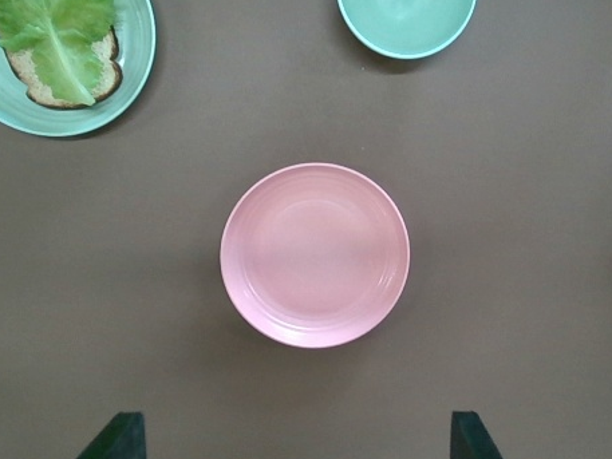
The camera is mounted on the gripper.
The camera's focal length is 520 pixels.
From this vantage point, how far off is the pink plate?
around 565 millimetres
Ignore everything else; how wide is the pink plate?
around 197 millimetres
